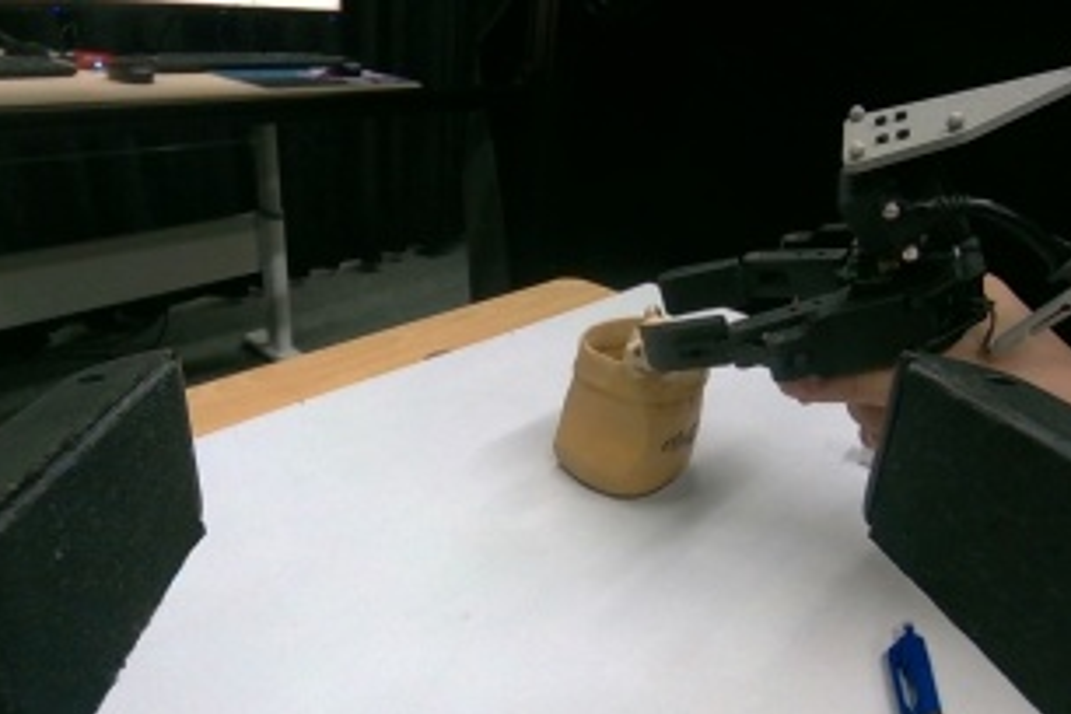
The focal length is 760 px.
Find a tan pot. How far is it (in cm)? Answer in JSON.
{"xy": [631, 411], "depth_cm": 40.0}
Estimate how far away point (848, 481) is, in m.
0.452
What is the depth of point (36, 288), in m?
1.596
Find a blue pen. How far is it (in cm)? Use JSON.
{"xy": [915, 687], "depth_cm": 30.3}
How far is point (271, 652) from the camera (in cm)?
31.2
